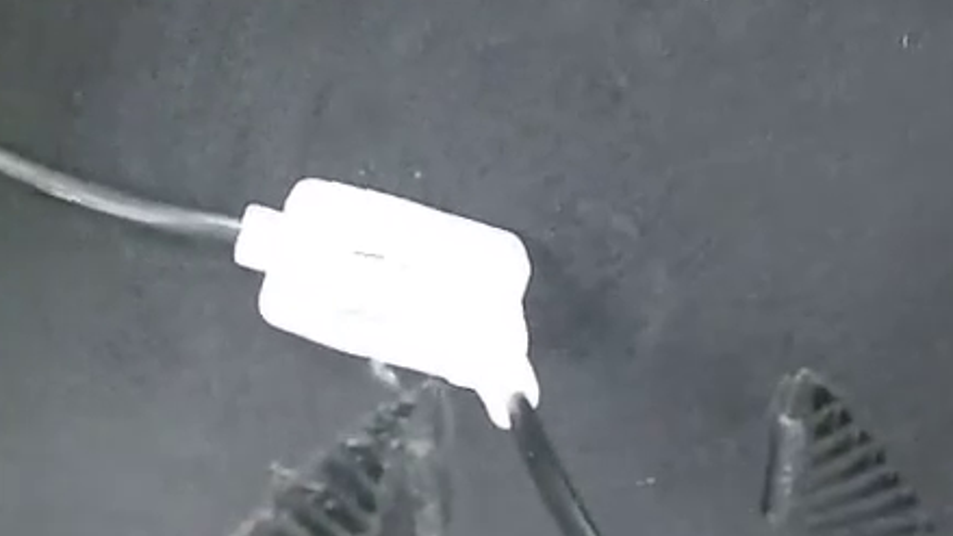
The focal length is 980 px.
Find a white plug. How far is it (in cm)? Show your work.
Pixel: (378, 276)
Edges: (369, 356), (435, 209)
Span in the image = √((435 - 369)² + (356 - 209)²) = 161 px
Actual span ≈ 3.2 cm
Depth = focal length × actual span / span in the image = 980 × 3.2 / 161 = 19.5 cm
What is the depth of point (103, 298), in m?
0.204
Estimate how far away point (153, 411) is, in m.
0.212
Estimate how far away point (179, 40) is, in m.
0.191
